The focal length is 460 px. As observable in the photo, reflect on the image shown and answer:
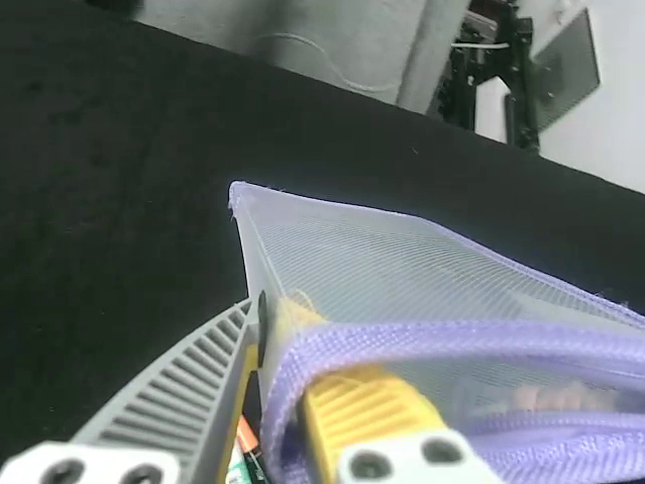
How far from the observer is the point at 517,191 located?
40.6 cm

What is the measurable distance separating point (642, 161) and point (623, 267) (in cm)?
72.6

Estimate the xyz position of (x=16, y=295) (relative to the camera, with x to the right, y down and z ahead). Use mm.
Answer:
(-181, 32, 268)

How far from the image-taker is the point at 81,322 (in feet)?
0.894

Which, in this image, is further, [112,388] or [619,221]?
[619,221]

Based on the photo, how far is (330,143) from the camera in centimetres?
37.2

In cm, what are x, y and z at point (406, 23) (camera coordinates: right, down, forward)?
(8.5, -22.1, 46.7)

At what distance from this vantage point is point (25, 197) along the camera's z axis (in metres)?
0.291

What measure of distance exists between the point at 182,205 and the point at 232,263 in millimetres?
54

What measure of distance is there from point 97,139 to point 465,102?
3.651 ft

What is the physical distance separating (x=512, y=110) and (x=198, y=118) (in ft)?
3.329

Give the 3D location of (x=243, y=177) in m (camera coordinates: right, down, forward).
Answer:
(-0.059, -0.048, 0.340)

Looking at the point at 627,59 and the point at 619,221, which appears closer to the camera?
the point at 619,221

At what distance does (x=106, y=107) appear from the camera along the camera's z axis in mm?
331

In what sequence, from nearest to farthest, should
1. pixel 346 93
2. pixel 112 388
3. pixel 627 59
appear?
pixel 112 388, pixel 346 93, pixel 627 59

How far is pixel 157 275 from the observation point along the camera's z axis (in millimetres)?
295

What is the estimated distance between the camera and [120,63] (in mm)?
348

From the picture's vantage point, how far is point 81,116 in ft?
1.059

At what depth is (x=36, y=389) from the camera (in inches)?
9.97

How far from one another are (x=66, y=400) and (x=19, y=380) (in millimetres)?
28

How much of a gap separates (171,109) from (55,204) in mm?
108

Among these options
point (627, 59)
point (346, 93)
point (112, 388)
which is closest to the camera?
point (112, 388)

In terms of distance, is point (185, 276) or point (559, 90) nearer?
point (185, 276)
